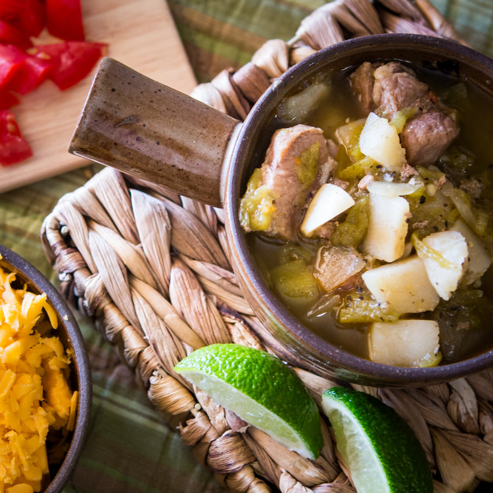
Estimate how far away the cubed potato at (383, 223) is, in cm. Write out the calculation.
Edges: (395, 196), (386, 261)
Physical span: about 2.3 cm
Span in pixels = sqrt((395 - 386)^2 + (261 - 196)^2) = 66 px
Focal length: about 1560 px
Distance = focal length * physical span / span in pixels = 1560 * 2.3 / 66 = 54.4 cm
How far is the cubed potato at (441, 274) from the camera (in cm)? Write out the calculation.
Edges: (445, 231), (446, 300)
Physical span: about 2.3 cm
Span in pixels = sqrt((446 - 445)^2 + (300 - 231)^2) = 69 px
Distance = focal length * physical span / span in pixels = 1560 * 2.3 / 69 = 52.0 cm
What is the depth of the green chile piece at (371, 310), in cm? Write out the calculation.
Edges: (337, 318), (398, 315)
Physical span: about 2.1 cm
Span in pixels = sqrt((398 - 337)^2 + (318 - 315)^2) = 61 px
Distance = focal length * physical span / span in pixels = 1560 * 2.1 / 61 = 53.7 cm
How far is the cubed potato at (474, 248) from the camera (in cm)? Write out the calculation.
Edges: (459, 218), (472, 283)
Physical span: about 2.3 cm
Span in pixels = sqrt((472 - 459)^2 + (283 - 218)^2) = 66 px
Distance = focal length * physical span / span in pixels = 1560 * 2.3 / 66 = 54.4 cm
